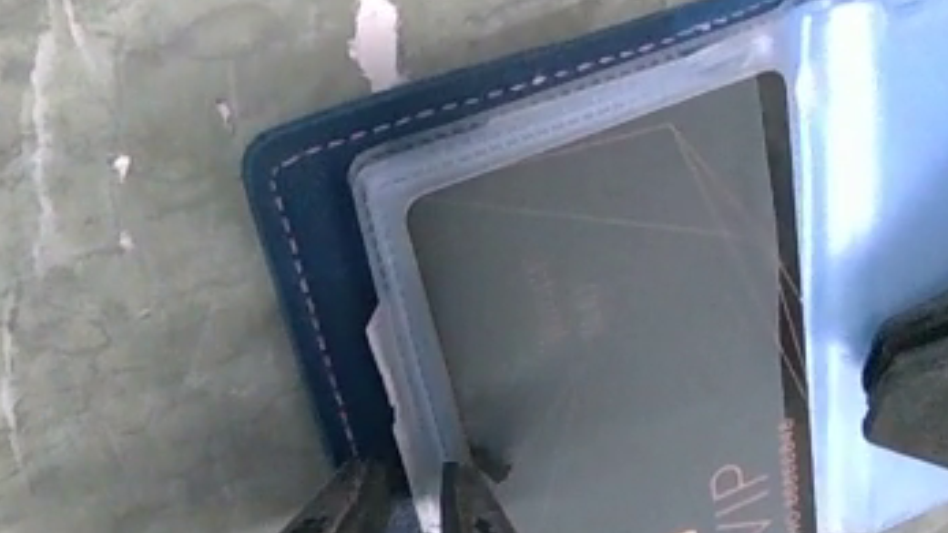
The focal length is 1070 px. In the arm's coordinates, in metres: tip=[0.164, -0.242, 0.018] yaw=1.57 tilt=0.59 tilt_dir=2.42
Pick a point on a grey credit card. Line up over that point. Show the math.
Grey credit card: pixel (610, 282)
Going straight down, the gripper lands at: (462, 494)
Gap right in the picture ≈ 0.024 m
Gap up in the picture ≈ 0.026 m
Picture right, in the arm's axes = (cos(yaw), sin(yaw)) = (cos(1.57), sin(1.57)) = (0.001, 1.000)
Picture up, in the arm's axes = (-sin(yaw), cos(yaw)) = (-1.000, 0.001)
Move = gap right × picture right + gap up × picture up = 0.024 × (0.001, 1.000) + 0.026 × (-1.000, 0.001) = (-0.026, 0.024) m
Goal = tip + move = (0.164, -0.242) + (-0.026, 0.024) = (0.138, -0.218) m
Distance to move = √((-0.026)² + 0.024²) = 0.035 m
Lined up before moving (within 0.02 m)? 0.035 ≥ 0.02, so no
